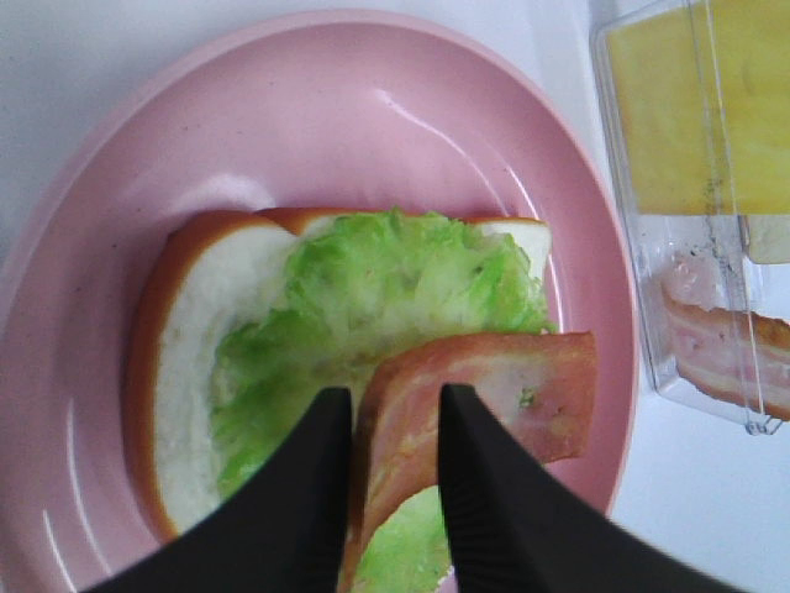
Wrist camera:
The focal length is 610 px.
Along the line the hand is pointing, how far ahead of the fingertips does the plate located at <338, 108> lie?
0.079 m.
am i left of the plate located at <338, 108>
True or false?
False.
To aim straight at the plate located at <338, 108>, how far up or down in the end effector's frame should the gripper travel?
0.054 m up.
